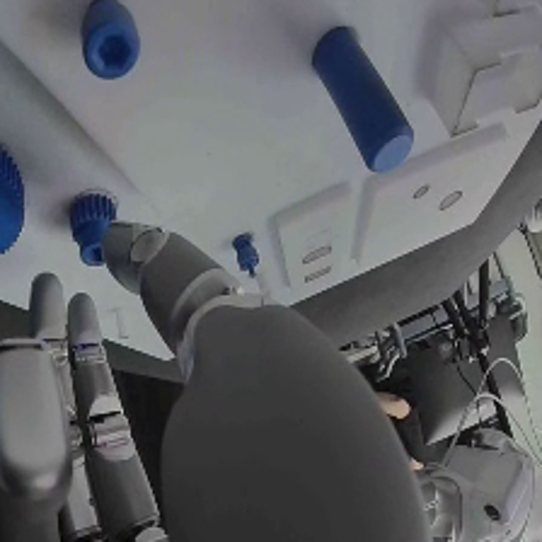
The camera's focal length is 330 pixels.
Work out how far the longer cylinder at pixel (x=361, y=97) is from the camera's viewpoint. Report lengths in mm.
I'd say 94 millimeters.
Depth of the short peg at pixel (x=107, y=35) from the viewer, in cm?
Close to 5.9 centimeters.
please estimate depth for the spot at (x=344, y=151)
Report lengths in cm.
17.5 centimeters.
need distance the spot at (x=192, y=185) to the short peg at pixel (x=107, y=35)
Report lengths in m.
I get 0.078 meters.
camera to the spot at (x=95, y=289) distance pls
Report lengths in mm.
I'd estimate 180 millimeters.
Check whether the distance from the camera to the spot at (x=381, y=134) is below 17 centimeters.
Yes.
